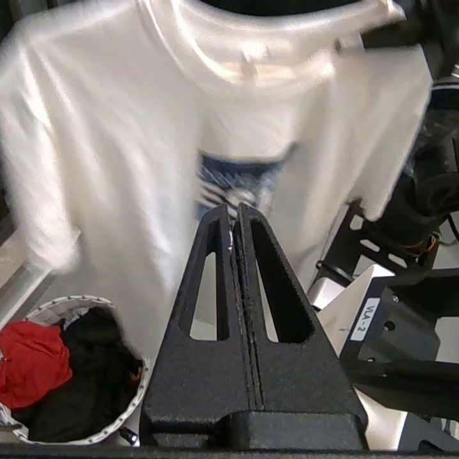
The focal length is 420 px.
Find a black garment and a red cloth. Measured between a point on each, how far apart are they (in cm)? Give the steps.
Black garment: at (93, 376), depth: about 100.4 cm
Red cloth: at (31, 364), depth: about 95.5 cm
Gap in the image plane: about 13.7 cm
Depth gap = 100.4 - 95.5 = 4.9 cm
Straight-line distance = sqrt(gap in the image plane^2 + depth gap^2) = sqrt(13.7^2 + 4.9^2) = 14.5 cm
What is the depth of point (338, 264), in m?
0.616
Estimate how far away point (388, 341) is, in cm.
27.7
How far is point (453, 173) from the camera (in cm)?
48.9
